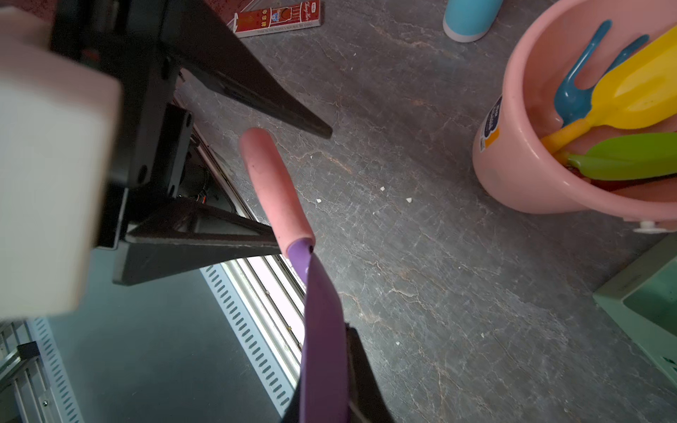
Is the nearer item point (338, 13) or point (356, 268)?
point (356, 268)

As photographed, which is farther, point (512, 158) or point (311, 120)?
point (512, 158)

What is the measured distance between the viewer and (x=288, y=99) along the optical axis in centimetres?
11.2

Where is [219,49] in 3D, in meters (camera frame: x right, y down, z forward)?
(-0.044, -0.056, 0.090)

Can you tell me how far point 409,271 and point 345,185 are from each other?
17.4 cm

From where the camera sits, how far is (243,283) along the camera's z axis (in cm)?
43.6

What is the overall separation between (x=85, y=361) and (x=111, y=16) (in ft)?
2.187

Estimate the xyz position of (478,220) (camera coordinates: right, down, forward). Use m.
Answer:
(0.233, 0.021, 0.382)

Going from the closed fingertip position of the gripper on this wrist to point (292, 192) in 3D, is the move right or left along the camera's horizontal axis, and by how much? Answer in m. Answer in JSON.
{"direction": "left", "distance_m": 0.023}

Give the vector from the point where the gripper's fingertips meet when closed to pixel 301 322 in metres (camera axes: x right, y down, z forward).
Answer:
(-0.057, 0.135, 0.316)

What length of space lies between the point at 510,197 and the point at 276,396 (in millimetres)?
460

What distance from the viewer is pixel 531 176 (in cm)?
24.9

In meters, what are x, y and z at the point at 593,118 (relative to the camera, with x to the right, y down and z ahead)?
(0.302, -0.095, 0.275)

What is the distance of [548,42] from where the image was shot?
0.253 m

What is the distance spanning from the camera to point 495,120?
0.941 feet

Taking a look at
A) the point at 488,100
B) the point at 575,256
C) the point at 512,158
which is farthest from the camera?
the point at 488,100

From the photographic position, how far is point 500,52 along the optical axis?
41.8 cm

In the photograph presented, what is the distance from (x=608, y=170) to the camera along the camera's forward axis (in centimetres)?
26.1

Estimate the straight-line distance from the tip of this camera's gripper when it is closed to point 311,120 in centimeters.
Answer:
9.7

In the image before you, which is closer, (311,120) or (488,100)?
(311,120)

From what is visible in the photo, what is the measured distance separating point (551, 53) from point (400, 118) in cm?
20.7

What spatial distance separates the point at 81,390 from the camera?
0.459m

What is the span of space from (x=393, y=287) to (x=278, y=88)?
13.91 inches

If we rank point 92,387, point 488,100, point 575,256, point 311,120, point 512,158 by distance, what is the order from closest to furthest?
1. point 311,120
2. point 512,158
3. point 575,256
4. point 488,100
5. point 92,387

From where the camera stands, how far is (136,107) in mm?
82

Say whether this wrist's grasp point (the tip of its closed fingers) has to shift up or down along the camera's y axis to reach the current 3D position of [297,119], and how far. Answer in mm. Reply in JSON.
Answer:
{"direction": "up", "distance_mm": 91}
